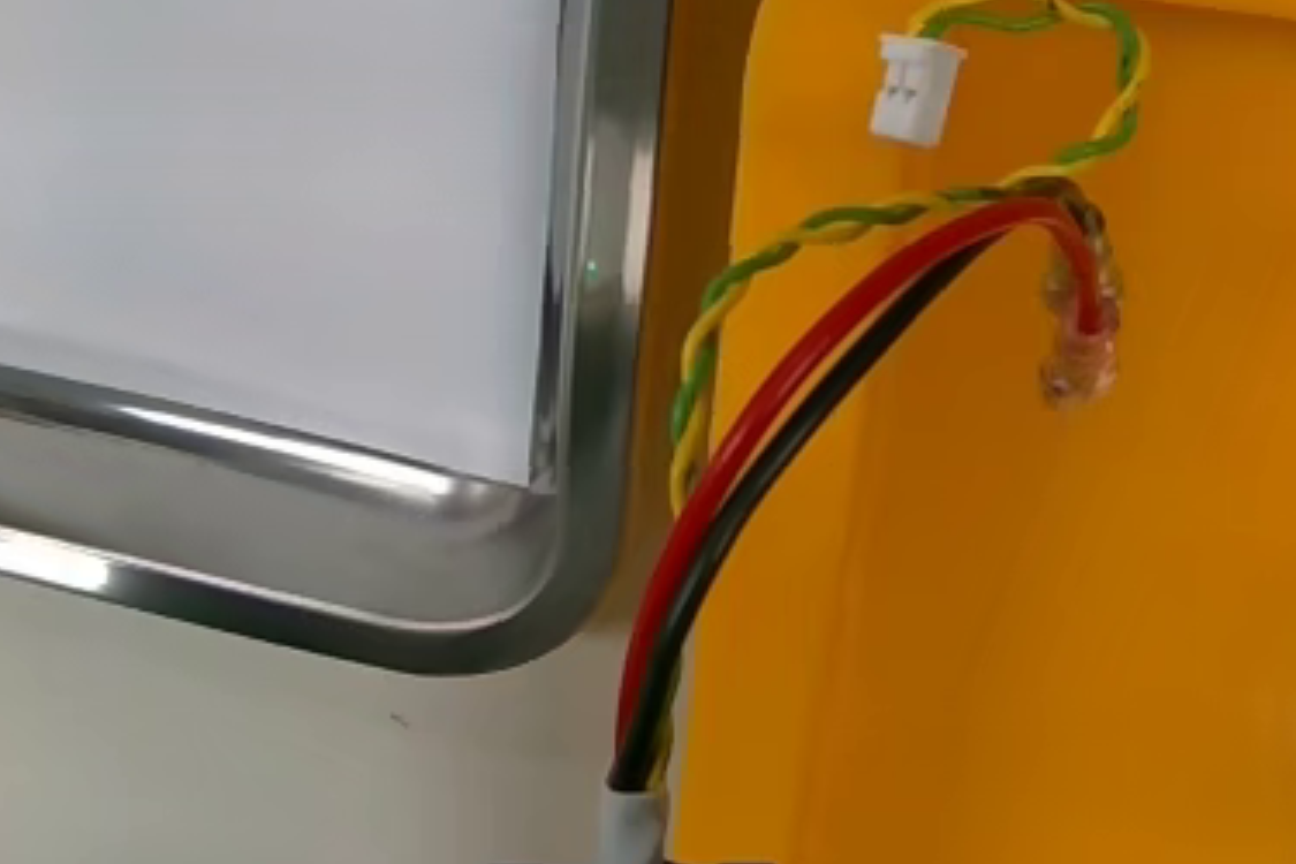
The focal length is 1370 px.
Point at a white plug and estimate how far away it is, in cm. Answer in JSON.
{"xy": [917, 88], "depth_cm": 13.5}
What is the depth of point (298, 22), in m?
0.22
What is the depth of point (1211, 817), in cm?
23.7
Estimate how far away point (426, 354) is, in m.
0.24
